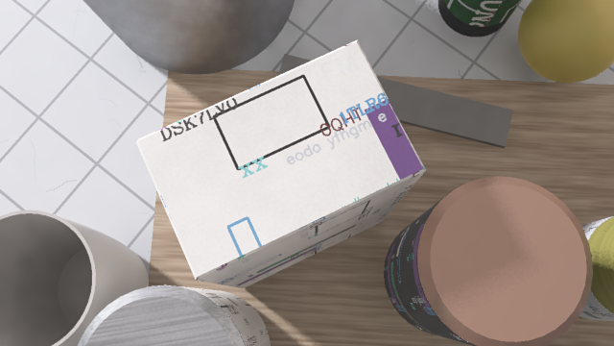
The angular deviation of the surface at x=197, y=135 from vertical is 90°.
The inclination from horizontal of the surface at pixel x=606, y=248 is 60°.
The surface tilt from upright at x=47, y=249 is 3°.
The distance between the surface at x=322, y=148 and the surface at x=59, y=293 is 20.9 cm.
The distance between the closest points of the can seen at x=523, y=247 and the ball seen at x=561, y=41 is 9.1 cm.
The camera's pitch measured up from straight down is 12°.
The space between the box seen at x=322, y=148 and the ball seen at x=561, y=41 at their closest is 11.2 cm.
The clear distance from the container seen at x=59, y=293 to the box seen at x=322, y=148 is 4.2 cm.
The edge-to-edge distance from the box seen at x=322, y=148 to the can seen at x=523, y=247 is 1.2 cm.
